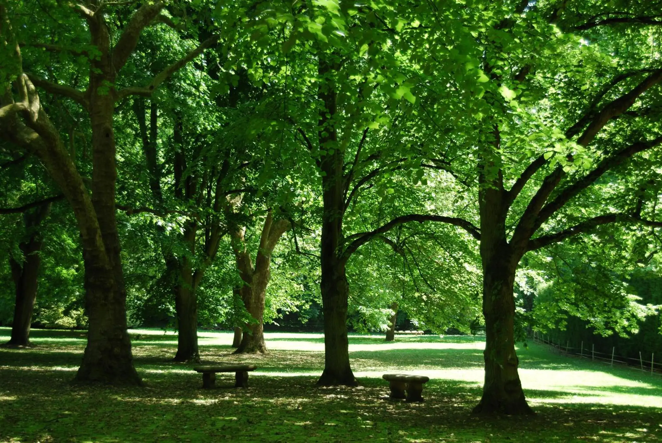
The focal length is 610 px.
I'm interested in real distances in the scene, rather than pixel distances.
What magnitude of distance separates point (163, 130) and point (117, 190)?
705cm

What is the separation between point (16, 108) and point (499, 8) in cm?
782

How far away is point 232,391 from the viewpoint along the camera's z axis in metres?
12.8

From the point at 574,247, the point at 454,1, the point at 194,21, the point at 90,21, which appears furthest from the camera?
the point at 194,21

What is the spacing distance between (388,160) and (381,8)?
4.68 metres

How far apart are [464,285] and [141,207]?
29.3 ft

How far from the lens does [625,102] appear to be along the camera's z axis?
30.3 ft

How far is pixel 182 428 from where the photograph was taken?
793cm

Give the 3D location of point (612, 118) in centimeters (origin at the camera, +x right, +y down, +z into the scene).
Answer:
(444, -163, 962)

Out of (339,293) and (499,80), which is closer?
(499,80)

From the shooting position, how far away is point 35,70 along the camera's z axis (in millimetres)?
15070

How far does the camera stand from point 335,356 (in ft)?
45.2

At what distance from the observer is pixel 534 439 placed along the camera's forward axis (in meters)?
7.99

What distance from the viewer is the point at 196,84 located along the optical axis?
17219mm

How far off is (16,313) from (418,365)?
16.9 metres

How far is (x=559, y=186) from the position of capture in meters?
10.2

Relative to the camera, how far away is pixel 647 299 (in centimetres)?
2414

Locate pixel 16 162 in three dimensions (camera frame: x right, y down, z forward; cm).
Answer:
(-789, -148, 1530)

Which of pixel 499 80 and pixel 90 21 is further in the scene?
pixel 90 21

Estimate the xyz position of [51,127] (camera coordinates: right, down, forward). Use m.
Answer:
(-4.93, -1.66, 10.74)

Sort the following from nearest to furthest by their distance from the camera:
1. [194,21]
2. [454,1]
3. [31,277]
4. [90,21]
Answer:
[454,1], [90,21], [194,21], [31,277]

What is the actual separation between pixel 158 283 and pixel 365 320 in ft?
32.4

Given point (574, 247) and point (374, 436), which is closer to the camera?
point (374, 436)
